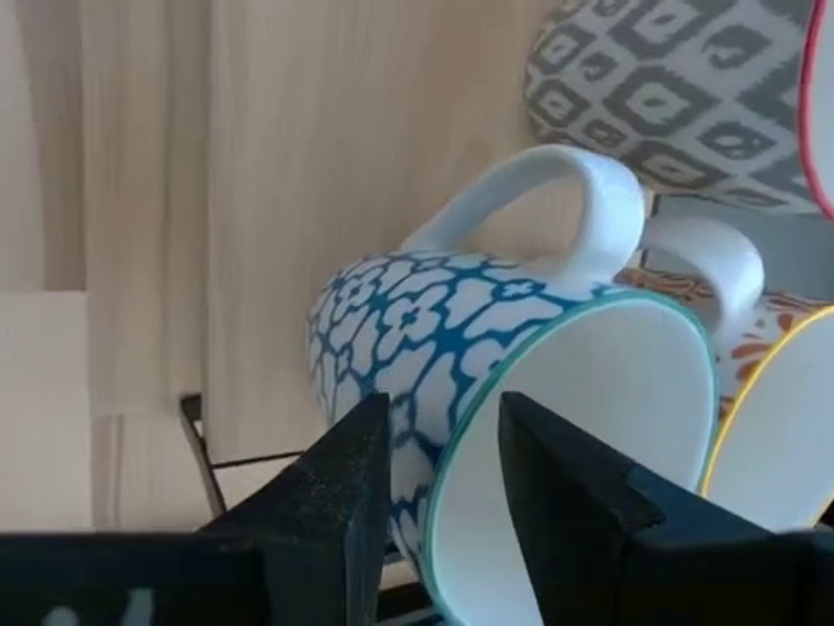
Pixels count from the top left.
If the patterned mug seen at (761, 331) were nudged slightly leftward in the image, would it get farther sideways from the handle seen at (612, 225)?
no
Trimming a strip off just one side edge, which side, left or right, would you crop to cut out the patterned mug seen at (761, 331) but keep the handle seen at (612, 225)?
right
